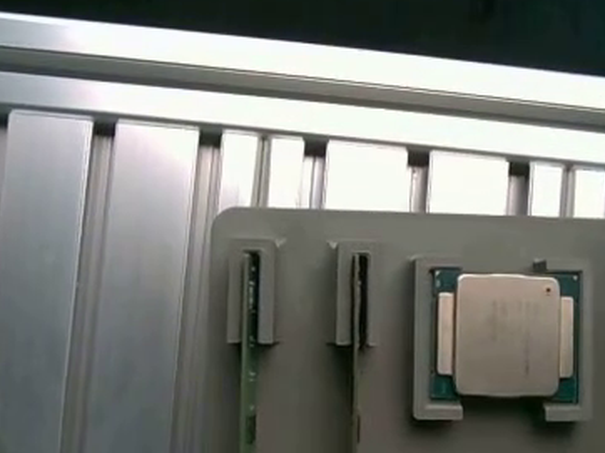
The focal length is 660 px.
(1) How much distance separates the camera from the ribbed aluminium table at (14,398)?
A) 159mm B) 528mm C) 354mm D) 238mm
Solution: D
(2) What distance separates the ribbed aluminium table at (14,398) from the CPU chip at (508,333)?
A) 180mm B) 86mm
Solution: A
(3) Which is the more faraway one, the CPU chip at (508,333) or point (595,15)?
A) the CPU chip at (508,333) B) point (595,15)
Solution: B
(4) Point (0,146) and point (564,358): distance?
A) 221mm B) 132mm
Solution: A
